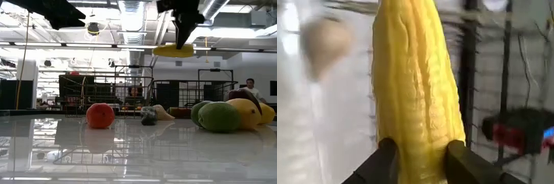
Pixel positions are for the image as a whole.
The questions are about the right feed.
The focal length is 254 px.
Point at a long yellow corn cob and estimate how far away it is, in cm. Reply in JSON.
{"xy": [413, 84], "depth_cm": 9.7}
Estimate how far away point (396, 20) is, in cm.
9.6
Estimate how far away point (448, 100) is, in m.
0.101
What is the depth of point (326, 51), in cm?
28.0
